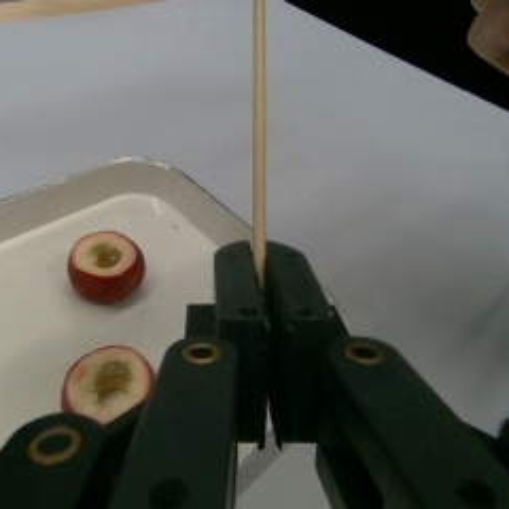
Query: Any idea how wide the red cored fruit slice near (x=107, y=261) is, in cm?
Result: Close to 3.0 cm.
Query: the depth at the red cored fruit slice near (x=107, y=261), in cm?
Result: 19.4 cm, roughly.
